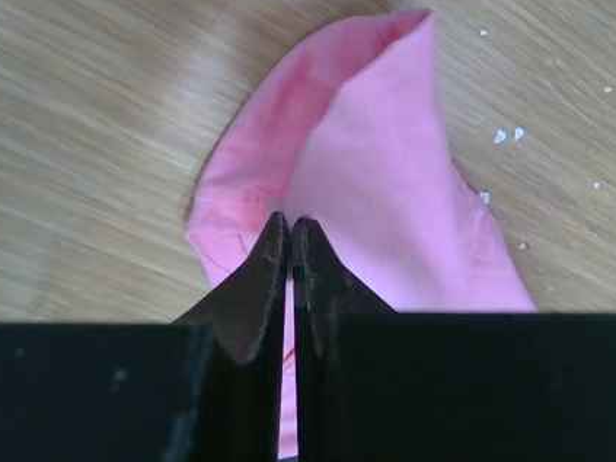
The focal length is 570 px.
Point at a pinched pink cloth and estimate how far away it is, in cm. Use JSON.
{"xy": [337, 142], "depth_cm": 23.2}
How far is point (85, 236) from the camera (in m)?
0.295
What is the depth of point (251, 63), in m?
0.265
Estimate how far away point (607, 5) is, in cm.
27.7
